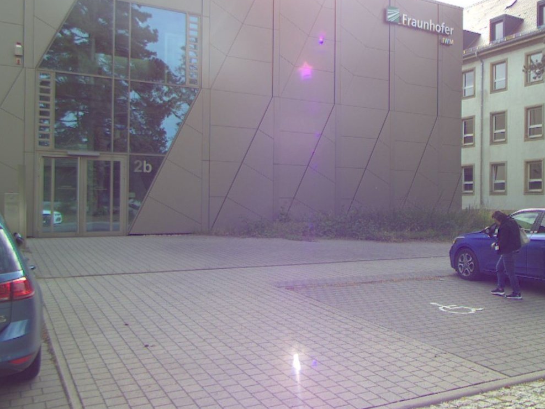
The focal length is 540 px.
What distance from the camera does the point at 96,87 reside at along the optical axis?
36.4 meters

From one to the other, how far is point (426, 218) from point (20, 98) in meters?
13.9

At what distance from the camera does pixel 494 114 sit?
3867cm

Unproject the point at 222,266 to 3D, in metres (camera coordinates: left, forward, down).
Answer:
(0.99, 11.10, 1.20)

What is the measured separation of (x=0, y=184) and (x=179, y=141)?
5521 millimetres

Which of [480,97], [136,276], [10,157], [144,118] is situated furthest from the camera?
[144,118]

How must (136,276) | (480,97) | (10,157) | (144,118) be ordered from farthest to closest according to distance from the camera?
(144,118) → (480,97) → (10,157) → (136,276)

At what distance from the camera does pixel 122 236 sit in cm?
1639

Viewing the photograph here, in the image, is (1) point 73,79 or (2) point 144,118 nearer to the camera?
(1) point 73,79

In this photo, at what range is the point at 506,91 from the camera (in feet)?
119

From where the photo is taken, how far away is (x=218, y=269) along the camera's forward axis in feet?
35.3

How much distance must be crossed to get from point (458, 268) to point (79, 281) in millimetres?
7150

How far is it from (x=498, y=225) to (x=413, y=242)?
7441 mm

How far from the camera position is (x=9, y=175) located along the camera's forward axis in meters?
16.7

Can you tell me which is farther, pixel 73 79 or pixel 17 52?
pixel 73 79

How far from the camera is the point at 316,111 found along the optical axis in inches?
838

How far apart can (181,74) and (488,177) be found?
1046 inches

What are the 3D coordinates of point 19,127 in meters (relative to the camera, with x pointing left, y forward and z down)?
(7.46, 16.72, -2.18)

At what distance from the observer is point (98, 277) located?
9.78 metres

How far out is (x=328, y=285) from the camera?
9.38 meters

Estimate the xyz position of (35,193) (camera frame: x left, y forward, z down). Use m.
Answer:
(7.11, 17.00, -0.32)

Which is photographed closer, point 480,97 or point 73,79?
point 73,79

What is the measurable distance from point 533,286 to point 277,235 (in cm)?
903
